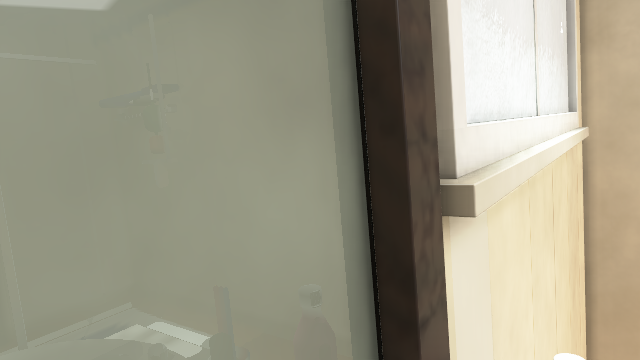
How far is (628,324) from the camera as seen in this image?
1.701m

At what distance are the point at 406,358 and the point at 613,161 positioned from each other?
68.20 inches

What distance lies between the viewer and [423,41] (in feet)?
1.035

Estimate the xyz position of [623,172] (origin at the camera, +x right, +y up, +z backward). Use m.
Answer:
(1.172, 0.029, -1.641)

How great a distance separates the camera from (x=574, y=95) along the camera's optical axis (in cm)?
130.9

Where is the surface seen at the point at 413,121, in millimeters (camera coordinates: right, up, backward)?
(66, 41, -300)

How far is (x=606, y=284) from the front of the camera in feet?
5.664

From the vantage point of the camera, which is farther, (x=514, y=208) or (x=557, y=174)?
(x=557, y=174)

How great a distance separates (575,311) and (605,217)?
1.500 feet

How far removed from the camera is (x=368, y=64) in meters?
0.299

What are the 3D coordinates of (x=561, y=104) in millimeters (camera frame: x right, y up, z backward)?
(677, 212, -1191)

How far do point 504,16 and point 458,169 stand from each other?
1.246 feet

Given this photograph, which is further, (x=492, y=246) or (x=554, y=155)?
(x=554, y=155)

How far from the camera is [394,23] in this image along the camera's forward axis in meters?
0.284

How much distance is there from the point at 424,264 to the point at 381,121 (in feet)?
0.362

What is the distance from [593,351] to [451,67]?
6.296 feet

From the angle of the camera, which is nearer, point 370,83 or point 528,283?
point 370,83

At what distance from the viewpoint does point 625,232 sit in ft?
5.460

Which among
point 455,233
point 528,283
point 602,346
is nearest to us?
point 455,233

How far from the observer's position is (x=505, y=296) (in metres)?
0.660

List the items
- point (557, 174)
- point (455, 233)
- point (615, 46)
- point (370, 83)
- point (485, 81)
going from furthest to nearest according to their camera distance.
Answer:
point (615, 46), point (557, 174), point (485, 81), point (455, 233), point (370, 83)

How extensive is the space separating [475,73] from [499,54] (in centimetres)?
13.2

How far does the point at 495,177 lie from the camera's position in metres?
0.422
